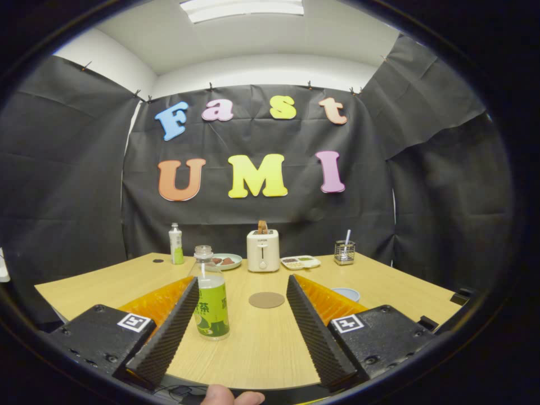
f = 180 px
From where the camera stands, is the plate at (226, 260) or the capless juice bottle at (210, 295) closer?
capless juice bottle
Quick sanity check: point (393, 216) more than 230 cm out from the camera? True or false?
false
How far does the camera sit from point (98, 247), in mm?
591
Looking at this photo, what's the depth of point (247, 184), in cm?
100.3
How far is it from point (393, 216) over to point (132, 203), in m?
1.648
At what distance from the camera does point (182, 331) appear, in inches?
2.9
